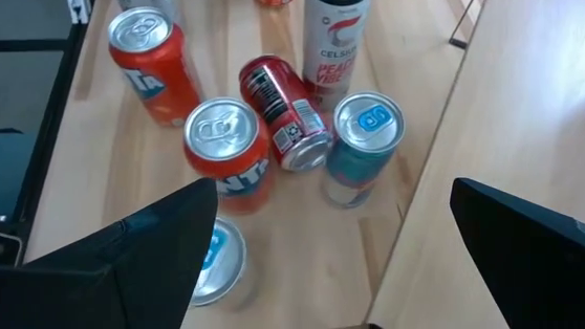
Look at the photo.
Input: What's the forward offset of the blue-topped can seen at (364, 146) from the fingertips along the tool axis? Use centimetres. Digits only.
Output: 12.6
Input: find the forward offset of the red can seen at (283, 112) from the fingertips along the approach axis
Use centimetres. Digits only.
Output: 21.8
Input: sideways move needed to align with the red can seen at (283, 112)? Use centimetres. Digits only. Use signs: + is right.
Output: -3.7
